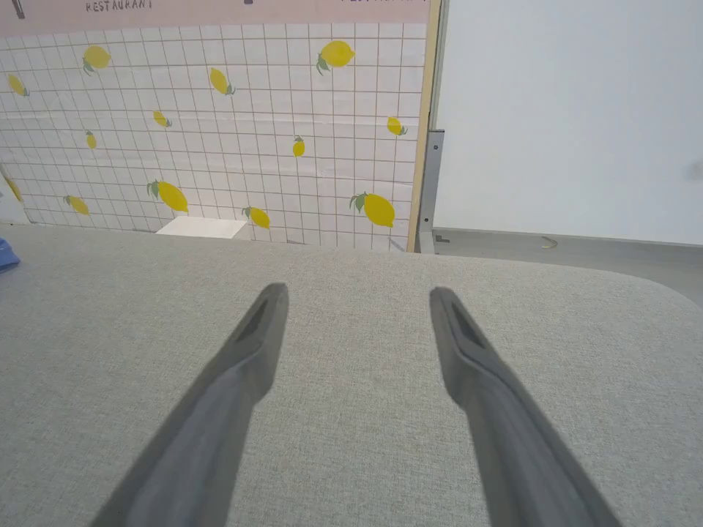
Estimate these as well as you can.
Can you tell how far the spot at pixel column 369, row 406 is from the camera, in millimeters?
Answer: 257 mm
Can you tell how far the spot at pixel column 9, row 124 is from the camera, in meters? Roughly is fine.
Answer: 0.98 m
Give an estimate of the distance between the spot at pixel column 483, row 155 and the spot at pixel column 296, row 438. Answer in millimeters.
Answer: 979 mm
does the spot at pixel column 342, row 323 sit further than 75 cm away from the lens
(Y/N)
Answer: N
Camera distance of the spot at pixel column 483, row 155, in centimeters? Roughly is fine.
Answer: 102 cm
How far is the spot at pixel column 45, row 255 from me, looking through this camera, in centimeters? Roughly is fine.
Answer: 44 cm
